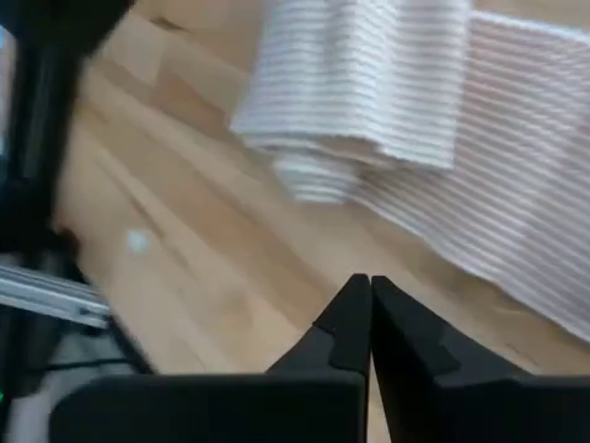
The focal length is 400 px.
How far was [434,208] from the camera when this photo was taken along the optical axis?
0.438 feet

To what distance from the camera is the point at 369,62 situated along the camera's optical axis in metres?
0.123

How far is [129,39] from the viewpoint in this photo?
0.857 ft

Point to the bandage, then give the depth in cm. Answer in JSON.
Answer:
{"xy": [357, 86], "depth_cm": 12.3}

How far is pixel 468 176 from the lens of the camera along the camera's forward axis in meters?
0.126

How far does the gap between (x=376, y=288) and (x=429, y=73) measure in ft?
0.253

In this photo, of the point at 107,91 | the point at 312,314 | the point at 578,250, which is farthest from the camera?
the point at 107,91

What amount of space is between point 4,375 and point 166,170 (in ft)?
1.046

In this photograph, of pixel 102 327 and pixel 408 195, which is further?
pixel 102 327

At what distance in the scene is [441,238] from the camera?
0.132 metres

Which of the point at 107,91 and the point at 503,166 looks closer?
the point at 503,166

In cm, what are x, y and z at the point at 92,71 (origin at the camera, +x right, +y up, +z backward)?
(-14.3, 10.6, -29.5)

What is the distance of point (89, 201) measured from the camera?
306 mm

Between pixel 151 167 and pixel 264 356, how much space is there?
134mm

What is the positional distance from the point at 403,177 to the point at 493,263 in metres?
0.043

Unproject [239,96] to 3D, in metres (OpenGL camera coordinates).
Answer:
(-0.027, 0.061, -0.197)

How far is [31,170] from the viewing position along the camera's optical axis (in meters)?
0.327

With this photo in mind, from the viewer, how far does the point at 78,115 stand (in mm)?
313
